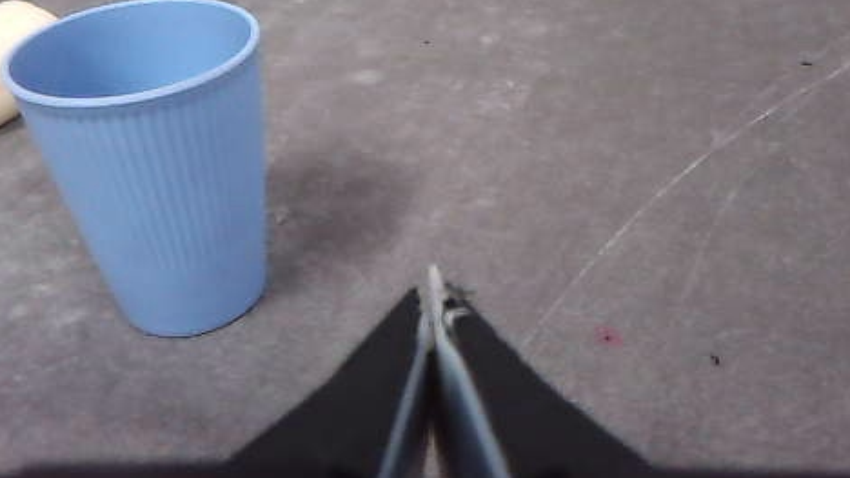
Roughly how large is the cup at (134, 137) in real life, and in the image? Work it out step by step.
True span ≈ 12.1 cm
Endpoints: (129, 0), (143, 329)
Span in pixels = √((143 - 129)² + (329 - 0)²) = 329 px
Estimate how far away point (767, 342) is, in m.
0.288
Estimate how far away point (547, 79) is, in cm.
46.5
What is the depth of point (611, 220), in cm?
35.1
